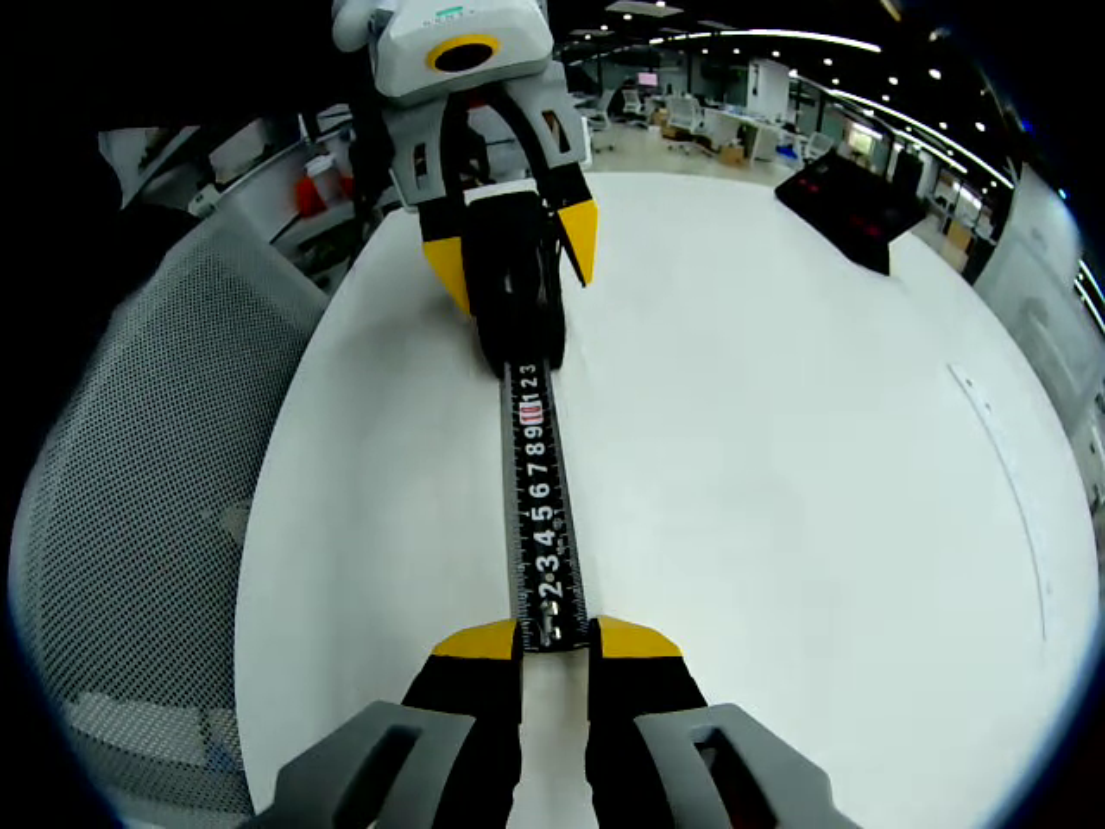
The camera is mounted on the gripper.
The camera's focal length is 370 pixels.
For the tape measure located at column 549, row 608, the width is 2.5 cm.
From where the picture was taken, the tape measure located at column 549, row 608 is about 11.6 cm away.
